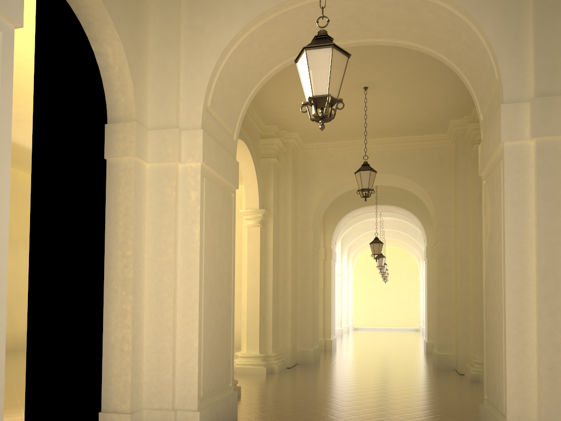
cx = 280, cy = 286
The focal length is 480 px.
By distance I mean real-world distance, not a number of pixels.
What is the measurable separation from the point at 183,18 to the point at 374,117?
23.4 ft

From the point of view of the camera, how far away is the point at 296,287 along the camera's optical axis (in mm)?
14211

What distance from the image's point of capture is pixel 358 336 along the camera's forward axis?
89.2 feet

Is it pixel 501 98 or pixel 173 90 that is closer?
pixel 501 98

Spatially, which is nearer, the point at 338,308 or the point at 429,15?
the point at 429,15

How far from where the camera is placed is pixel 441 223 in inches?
535

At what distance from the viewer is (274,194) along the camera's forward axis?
13088 mm

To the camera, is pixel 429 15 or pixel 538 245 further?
pixel 429 15

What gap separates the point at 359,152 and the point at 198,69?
8753 millimetres

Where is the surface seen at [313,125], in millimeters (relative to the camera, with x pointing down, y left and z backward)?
(-4345, -879, -12933)

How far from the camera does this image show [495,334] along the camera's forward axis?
228 inches

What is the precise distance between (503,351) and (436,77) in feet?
23.2

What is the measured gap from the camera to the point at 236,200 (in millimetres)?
19791

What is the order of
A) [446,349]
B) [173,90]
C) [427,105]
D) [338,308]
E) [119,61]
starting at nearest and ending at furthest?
[119,61]
[173,90]
[427,105]
[446,349]
[338,308]

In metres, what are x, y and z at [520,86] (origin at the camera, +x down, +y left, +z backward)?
(-2.22, -2.65, -5.31)

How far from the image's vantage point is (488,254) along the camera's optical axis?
619 cm

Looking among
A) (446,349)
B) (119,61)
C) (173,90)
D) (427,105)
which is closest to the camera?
(119,61)

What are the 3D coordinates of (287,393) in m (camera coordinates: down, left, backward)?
(2.12, -0.14, -9.52)

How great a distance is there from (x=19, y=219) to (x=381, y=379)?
14538 mm

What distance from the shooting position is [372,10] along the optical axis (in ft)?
20.6

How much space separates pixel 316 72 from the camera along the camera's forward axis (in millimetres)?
4095

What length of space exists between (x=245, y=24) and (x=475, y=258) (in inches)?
329

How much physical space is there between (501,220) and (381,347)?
49.8 feet
